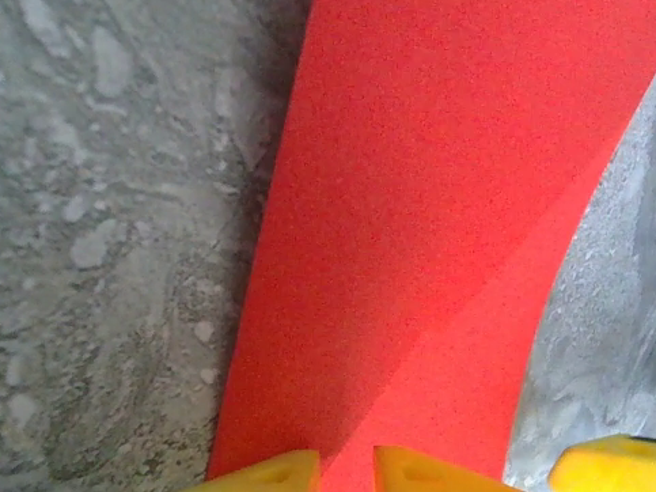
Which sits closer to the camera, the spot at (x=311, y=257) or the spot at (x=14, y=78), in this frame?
The spot at (x=14, y=78).
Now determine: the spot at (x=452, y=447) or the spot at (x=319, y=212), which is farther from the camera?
The spot at (x=452, y=447).
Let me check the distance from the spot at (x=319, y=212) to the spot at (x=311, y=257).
6 millimeters.
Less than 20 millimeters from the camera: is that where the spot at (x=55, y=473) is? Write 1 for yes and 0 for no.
0
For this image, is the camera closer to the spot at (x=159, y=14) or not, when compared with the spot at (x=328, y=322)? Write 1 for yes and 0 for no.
1
